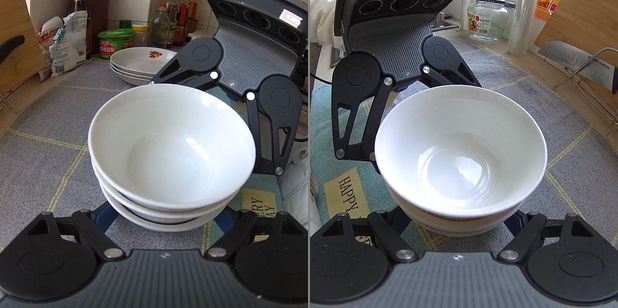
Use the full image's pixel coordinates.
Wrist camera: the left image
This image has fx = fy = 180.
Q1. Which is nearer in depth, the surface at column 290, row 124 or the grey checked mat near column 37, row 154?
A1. the surface at column 290, row 124

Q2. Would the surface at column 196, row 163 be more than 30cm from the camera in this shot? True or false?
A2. false

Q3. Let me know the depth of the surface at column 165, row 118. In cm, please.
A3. around 15.1cm

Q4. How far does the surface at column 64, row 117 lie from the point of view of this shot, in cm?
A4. around 25.1cm

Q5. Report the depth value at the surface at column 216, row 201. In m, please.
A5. around 0.077m

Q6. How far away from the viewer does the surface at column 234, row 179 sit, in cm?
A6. around 9.9cm

